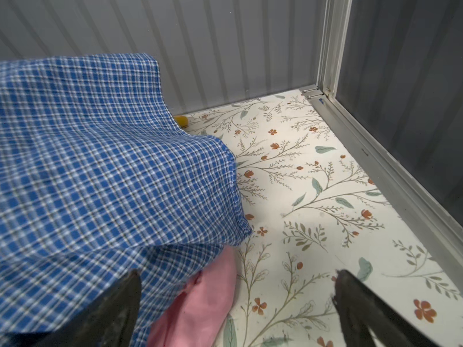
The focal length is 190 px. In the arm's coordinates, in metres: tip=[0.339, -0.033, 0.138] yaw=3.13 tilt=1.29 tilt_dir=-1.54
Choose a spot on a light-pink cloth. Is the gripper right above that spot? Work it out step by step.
Light-pink cloth: at (189, 323)
Where the gripper would land: (258, 334)
Gap right in the image ~ -0.060 m
Gap up in the image ~ 0.005 m
Image right, in the arm's axes = (cos(yaw), sin(yaw)) = (cos(3.13), sin(3.13)) = (-1.000, 0.012)
Image up, in the arm's axes = (-sin(yaw), cos(yaw)) = (-0.012, -1.000)
Move = gap right * image right + gap up * image up = -0.060 * (-1.000, 0.012) + 0.005 * (-0.012, -1.000) = (0.060, -0.006) m
Goal = tip + move = (0.339, -0.033) + (0.060, -0.006) = (0.399, -0.039) m
Distance to move = sqrt(0.060**2 + (-0.006)**2) = 0.060 m
Lined up (within 0.02 m)? 0.060 >= 0.02, so no
